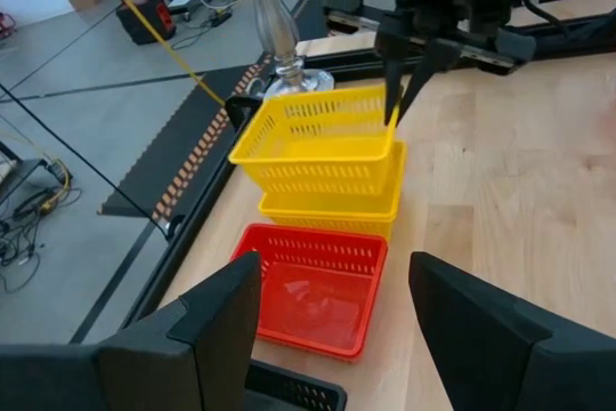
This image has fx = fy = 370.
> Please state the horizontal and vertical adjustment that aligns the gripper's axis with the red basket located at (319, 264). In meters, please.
0.008 to the right, then 0.136 down
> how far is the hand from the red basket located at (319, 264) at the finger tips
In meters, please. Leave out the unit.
0.290
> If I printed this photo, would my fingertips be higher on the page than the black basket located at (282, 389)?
yes
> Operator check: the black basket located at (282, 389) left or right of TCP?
left
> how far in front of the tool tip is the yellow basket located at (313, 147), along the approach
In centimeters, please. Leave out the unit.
35.4
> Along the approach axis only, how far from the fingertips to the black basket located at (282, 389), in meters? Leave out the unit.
0.139
